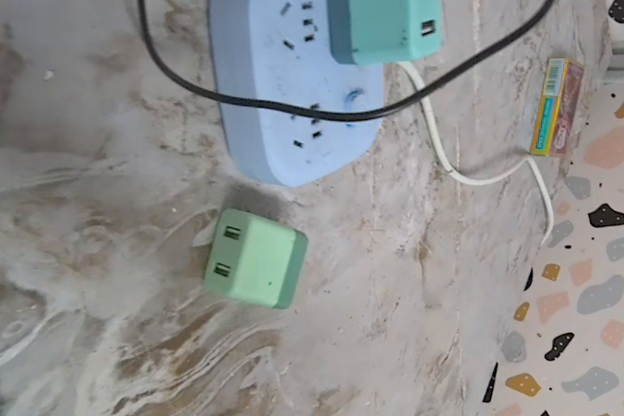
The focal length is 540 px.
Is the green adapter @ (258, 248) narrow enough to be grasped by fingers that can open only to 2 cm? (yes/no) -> no
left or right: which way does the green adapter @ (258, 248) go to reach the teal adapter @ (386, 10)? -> right
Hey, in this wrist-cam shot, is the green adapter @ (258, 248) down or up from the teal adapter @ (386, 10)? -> down
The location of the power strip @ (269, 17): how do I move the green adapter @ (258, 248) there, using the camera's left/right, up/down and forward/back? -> 0.6 cm right; 9.0 cm up; 3.5 cm back
